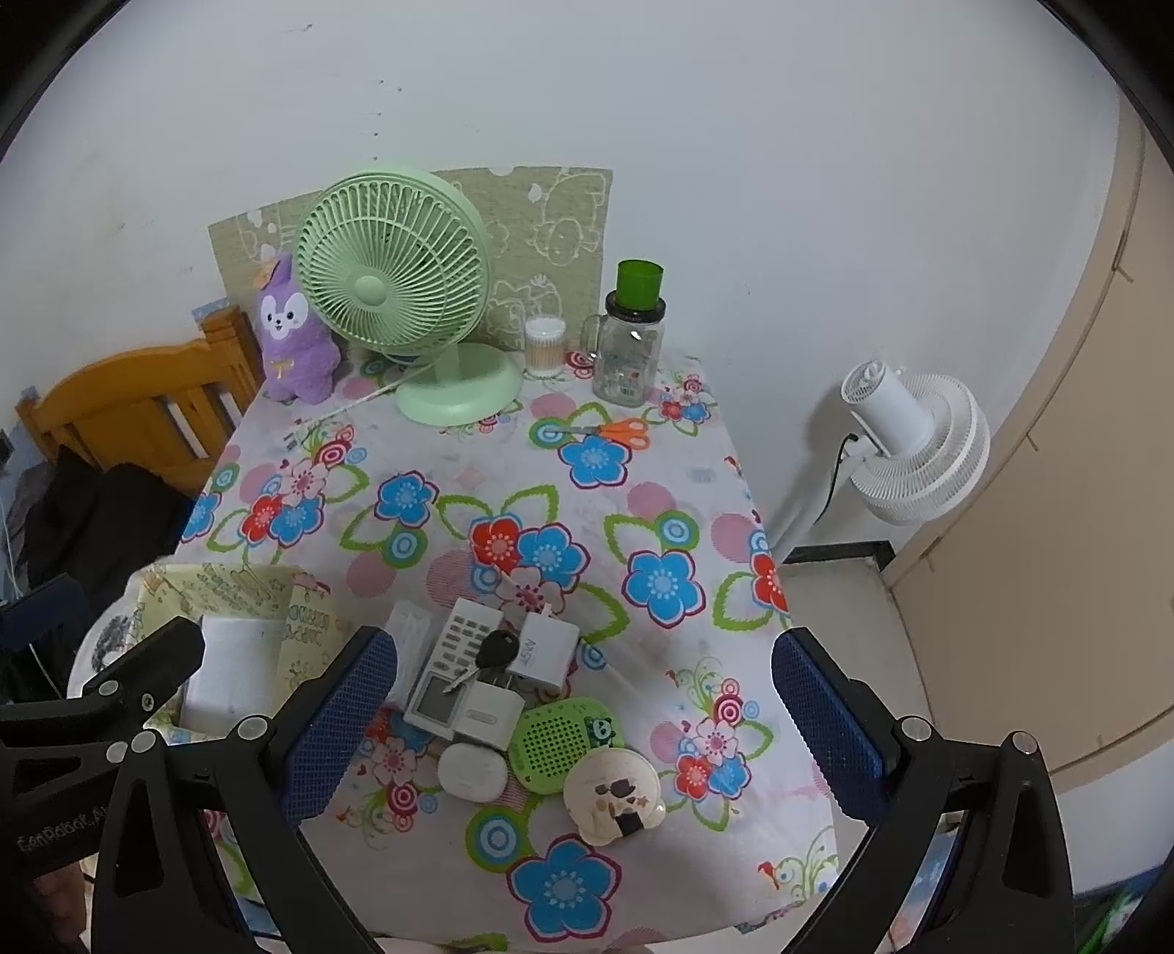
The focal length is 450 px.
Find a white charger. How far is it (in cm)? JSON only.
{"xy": [546, 645], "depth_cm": 35.8}
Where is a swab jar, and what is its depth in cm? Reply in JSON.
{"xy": [546, 345], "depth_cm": 57.9}
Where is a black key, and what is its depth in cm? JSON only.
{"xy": [492, 652], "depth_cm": 35.0}
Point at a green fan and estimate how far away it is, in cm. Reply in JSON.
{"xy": [405, 294], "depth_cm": 36.4}
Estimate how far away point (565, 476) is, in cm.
50.7
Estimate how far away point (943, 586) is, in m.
1.008
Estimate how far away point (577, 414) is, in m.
0.576
